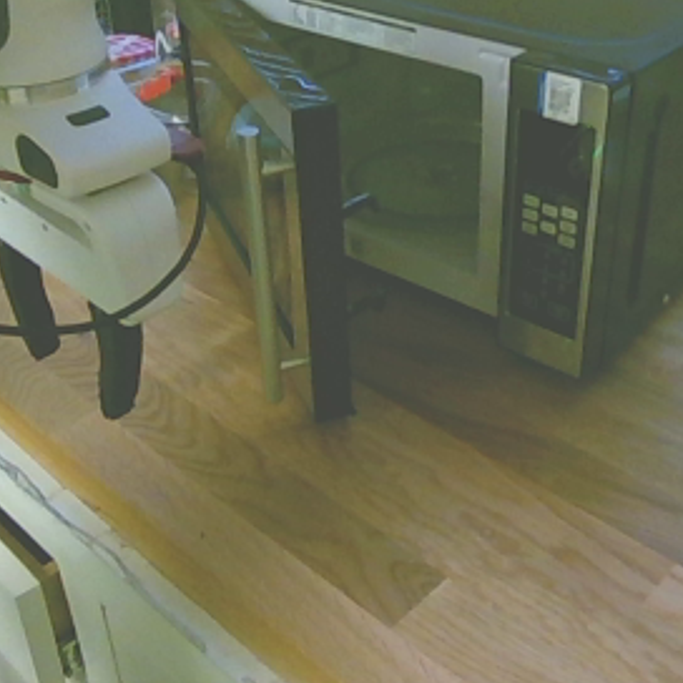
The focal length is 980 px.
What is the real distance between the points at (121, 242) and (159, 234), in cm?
2.2
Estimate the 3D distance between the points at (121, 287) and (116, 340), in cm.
7.4
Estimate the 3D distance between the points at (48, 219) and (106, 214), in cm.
6.7
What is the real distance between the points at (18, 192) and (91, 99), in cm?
8.6
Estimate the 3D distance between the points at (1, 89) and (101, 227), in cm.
8.5
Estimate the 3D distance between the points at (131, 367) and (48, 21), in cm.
21.3
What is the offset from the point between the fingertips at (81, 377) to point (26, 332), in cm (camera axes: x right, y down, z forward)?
-3.8, -2.9, 0.6
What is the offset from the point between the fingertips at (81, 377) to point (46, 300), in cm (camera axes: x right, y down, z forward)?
-2.5, -5.0, 0.5
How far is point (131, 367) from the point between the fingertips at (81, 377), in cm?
6.3
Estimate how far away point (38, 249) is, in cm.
56.5
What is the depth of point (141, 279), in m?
0.515
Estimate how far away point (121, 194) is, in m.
0.503
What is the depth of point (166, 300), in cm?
53.2
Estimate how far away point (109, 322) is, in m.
0.557
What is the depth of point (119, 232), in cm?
49.9
